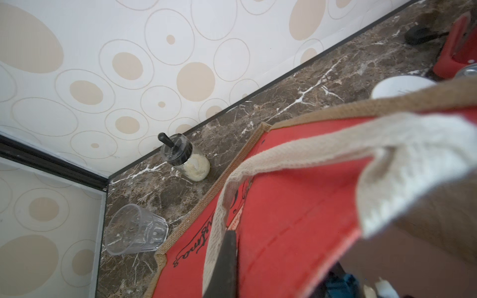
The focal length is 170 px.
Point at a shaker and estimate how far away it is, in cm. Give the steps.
Pixel: (182, 155)
Endpoints: (173, 167), (191, 143)
Apparent size = sqrt((191 - 173)**2 + (167 - 143)**2) = 30 px
True size ~ 5.9 cm
Depth = focal length * true size / apparent size = 170 * 5.9 / 30 = 33.4 cm
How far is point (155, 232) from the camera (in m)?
0.340
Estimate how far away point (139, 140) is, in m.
0.515
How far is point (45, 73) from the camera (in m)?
0.331
